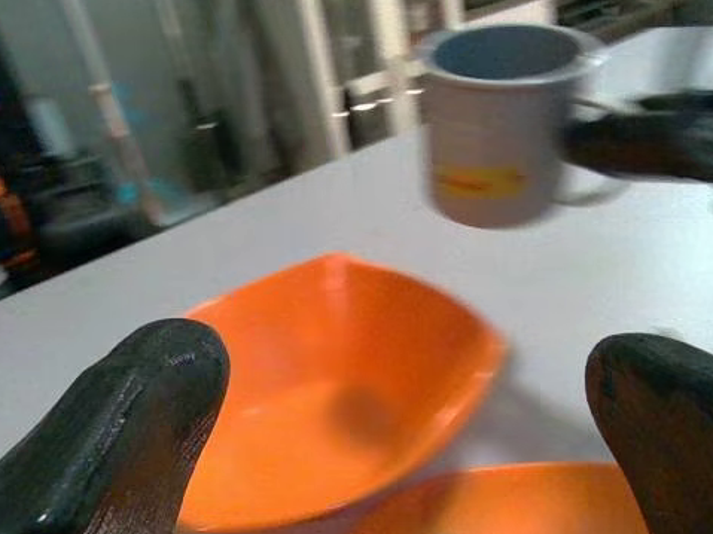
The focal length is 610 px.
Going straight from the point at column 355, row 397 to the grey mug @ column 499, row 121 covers 17 cm.
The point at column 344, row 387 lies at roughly 35 cm from the camera.
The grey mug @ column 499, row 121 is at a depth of 27 cm.
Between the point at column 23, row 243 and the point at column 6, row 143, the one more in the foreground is the point at column 23, row 243.
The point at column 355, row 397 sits 35 cm from the camera.
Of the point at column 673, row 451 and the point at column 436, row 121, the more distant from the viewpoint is the point at column 436, row 121.
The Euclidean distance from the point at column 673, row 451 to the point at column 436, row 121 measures 23 cm.
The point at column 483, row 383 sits 27 cm from the camera.
